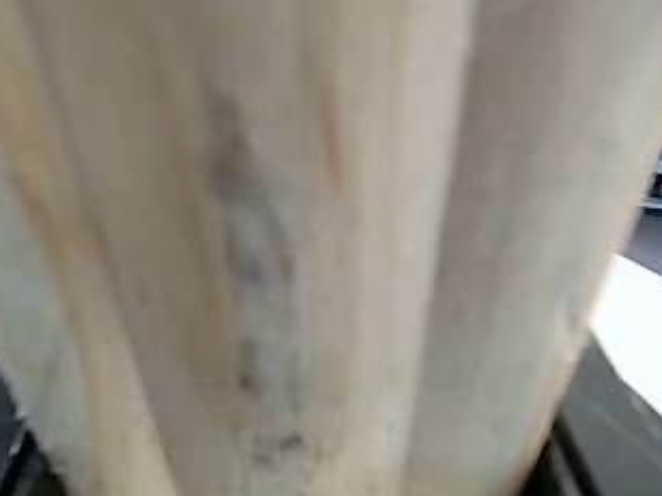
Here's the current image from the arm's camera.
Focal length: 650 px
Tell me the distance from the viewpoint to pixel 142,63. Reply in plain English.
Roughly 40 millimeters from the viewpoint.
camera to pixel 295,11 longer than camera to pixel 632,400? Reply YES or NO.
NO
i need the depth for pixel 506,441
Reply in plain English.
The camera is 58 millimeters from pixel 506,441.
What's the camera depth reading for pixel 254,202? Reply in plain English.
About 45 millimeters.
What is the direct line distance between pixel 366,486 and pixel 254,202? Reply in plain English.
Roughly 29 millimeters.
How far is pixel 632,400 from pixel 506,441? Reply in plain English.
~15 millimeters
